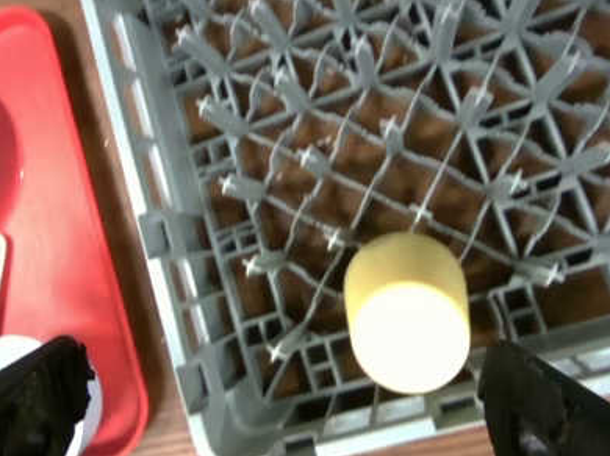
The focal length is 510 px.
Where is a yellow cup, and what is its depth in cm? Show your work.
Position in the image: (407, 309)
Opposite edges: (345, 319), (468, 306)
Apparent span = √((468 − 345)² + (319 − 306)²) = 124 px
Real span ≈ 5.9 cm
Depth = focal length × real span ÷ apparent span = 510 × 5.9 ÷ 124 = 24.3 cm
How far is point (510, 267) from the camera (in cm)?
34.5
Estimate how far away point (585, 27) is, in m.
0.350
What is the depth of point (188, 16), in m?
0.427
